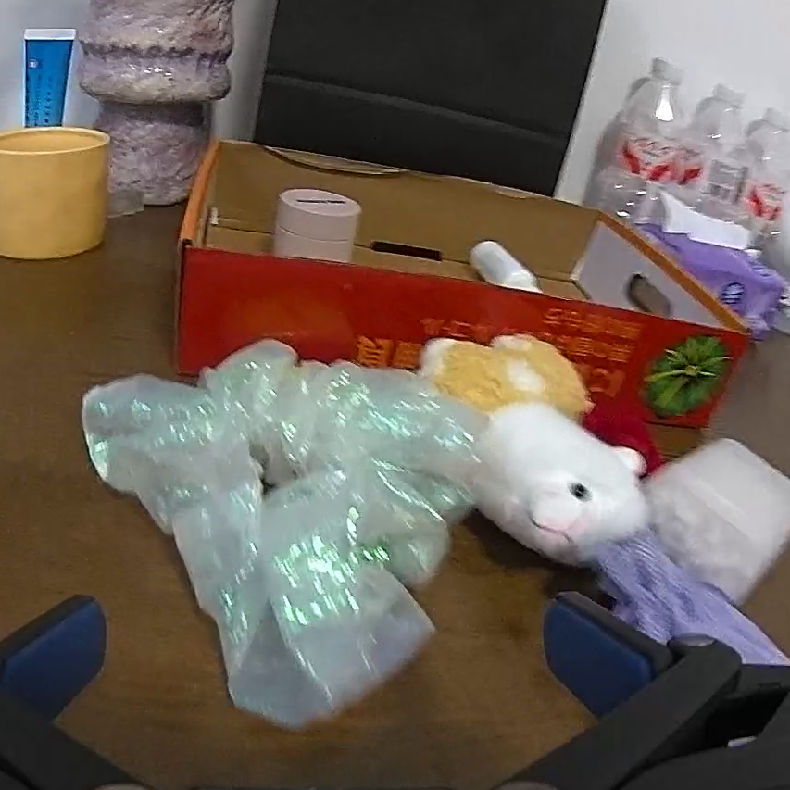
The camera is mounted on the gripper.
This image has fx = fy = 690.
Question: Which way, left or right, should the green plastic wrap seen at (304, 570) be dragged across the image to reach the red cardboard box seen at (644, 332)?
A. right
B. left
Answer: A

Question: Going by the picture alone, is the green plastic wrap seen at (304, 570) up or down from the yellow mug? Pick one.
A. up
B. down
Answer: B

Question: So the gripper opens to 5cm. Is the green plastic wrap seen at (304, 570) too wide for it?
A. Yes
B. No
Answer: A

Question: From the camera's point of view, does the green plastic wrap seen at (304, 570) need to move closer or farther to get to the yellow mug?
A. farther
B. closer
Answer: A

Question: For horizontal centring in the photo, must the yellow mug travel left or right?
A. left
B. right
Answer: B

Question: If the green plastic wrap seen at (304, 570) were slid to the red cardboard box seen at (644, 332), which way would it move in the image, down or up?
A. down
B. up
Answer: B

